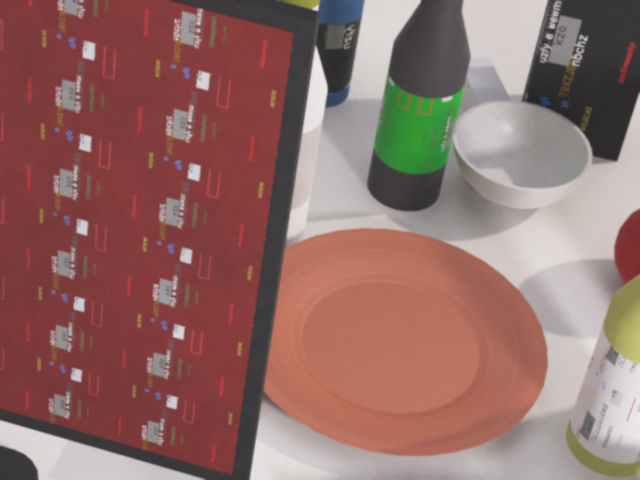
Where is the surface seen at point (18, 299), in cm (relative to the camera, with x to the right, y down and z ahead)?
(-15.7, 3.1, 86.3)

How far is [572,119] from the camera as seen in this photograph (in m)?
1.39

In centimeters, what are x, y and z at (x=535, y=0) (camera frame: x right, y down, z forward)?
(20.5, -22.8, 157.8)

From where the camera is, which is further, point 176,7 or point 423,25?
point 423,25

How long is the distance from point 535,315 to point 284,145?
1.725 ft

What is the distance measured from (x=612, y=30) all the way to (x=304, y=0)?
1.016ft

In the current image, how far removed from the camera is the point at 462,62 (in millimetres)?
1243

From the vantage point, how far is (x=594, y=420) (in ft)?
3.70

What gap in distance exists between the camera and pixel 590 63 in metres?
1.35

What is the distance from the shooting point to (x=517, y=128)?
138.9 cm

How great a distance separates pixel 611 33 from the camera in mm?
1328

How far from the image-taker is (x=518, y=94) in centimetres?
146.4

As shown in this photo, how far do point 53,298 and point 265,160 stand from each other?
16.2 cm

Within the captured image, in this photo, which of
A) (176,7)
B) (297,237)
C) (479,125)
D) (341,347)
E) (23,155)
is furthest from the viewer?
(479,125)

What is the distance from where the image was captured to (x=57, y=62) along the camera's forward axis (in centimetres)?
75.4

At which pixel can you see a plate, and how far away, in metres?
(401, 343), 1.214 metres

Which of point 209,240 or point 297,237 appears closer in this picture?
point 209,240

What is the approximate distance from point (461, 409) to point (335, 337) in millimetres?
109
